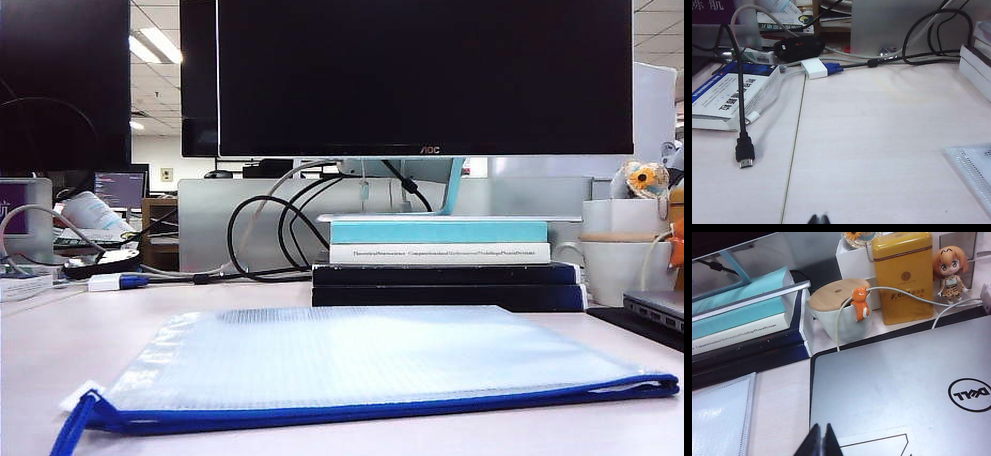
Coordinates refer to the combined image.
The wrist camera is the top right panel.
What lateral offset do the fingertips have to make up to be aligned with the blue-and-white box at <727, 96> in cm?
I'd say 16.3 cm left.

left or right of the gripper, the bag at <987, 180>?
I'd say right.

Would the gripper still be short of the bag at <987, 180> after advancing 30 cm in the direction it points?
No

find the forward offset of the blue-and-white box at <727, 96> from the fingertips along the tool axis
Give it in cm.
That'd be 26.7 cm.

